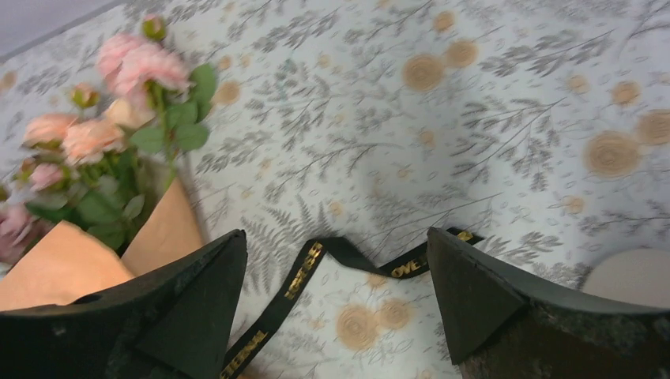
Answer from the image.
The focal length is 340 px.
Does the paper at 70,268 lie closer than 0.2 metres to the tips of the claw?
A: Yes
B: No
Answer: B
